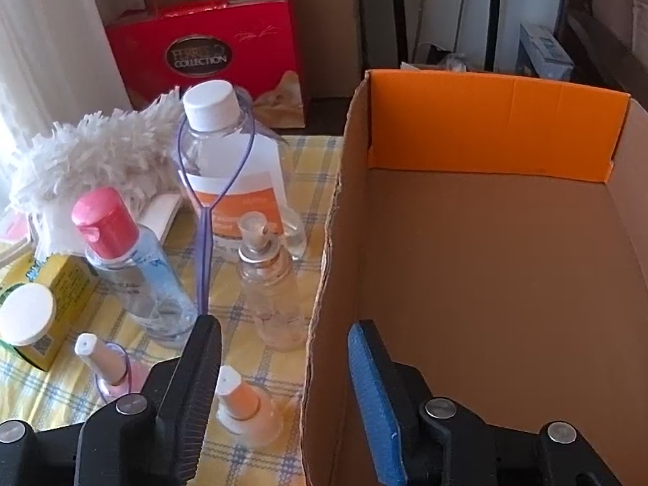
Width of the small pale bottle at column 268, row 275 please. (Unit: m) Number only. 0.028
